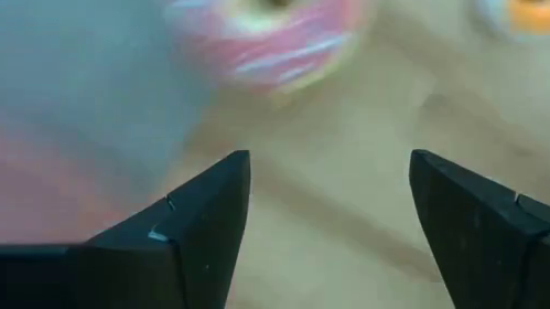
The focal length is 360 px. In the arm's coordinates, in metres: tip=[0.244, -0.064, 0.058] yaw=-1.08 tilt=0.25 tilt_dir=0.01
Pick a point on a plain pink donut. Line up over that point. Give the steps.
Plain pink donut: pixel (268, 1)
Where the gripper would land: (307, 125)
Error right in the image ≈ -0.018 m
Error up in the image ≈ 0.060 m
Image right, in the arm's axes = (cos(yaw), sin(yaw)) = (cos(-1.08), sin(-1.08)) = (0.471, -0.882)
Image up, in the arm's axes = (-sin(yaw), cos(yaw)) = (0.882, 0.471)
Move = error right × image right + error up × image up = -0.018 × (0.471, -0.882) + 0.060 × (0.882, 0.471) = (0.044, 0.044) m
Goal = tip + move = (0.244, -0.064) + (0.044, 0.044) = (0.288, -0.020) m
Length of the move = √(0.044² + 0.044²) = 0.062 m
Lined up before moving (within 0.02 m)? 0.062 ≥ 0.02, so no
